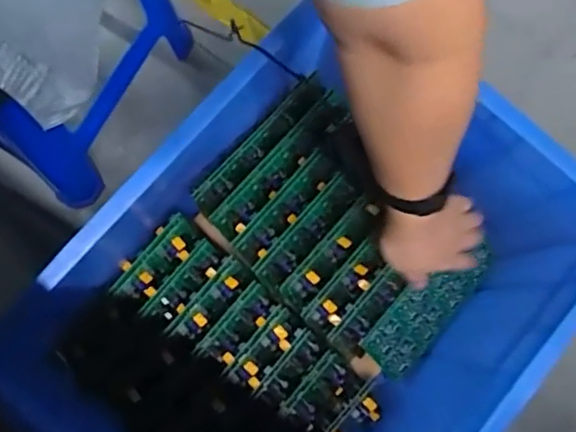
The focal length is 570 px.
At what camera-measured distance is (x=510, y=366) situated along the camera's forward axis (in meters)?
0.56

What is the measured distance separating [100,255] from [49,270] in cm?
11.9

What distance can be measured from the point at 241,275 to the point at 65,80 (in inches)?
11.58

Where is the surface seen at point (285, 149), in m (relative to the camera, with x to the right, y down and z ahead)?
(-0.004, -0.081, 0.699)

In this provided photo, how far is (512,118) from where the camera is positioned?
22.63 inches

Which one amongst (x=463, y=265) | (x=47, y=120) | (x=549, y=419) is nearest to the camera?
(x=47, y=120)

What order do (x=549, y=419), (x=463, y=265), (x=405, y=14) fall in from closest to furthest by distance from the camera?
(x=405, y=14), (x=463, y=265), (x=549, y=419)

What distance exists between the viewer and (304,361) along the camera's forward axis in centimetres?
67.9

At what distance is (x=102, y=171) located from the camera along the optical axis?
90.6 cm

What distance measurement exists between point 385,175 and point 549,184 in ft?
0.78

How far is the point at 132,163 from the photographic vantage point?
0.92 metres

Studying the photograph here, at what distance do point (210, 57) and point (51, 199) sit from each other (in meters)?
0.34

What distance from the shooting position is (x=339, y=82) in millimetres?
699

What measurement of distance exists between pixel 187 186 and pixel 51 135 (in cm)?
19.3

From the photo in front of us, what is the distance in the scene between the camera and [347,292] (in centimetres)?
69.4

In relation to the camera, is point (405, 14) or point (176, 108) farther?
point (176, 108)

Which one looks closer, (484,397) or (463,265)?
(484,397)

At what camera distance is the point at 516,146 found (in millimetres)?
601

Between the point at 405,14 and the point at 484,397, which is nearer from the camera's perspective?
the point at 405,14

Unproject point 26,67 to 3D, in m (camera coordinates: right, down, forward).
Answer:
(-0.202, -0.115, 0.442)

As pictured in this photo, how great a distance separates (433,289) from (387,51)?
0.45 m

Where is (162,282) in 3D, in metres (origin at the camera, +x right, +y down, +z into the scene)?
(-0.148, 0.078, 0.677)

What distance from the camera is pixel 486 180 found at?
2.222 ft
